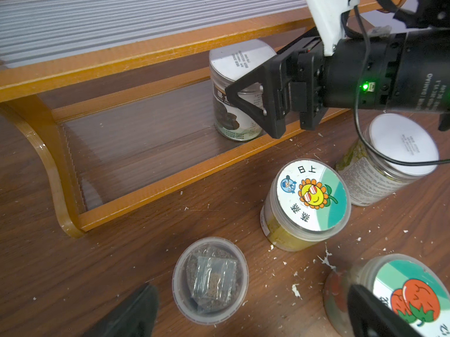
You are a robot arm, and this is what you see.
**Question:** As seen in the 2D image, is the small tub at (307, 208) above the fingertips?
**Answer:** Yes.

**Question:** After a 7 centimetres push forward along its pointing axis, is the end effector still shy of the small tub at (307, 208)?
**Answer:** Yes

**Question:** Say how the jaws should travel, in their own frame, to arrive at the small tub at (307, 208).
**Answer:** The TCP reaches the small tub at (307, 208) after a tool-frame translation of 5.8 centimetres to the right, 3.1 centimetres down and 10.2 centimetres forward.

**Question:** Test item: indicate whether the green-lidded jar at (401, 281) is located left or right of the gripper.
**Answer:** right

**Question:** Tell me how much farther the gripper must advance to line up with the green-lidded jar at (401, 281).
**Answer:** 5.7 centimetres from the fingertips.

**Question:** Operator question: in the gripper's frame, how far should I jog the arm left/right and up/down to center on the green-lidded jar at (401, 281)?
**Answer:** Go 13.7 centimetres to the right and 7.3 centimetres down.

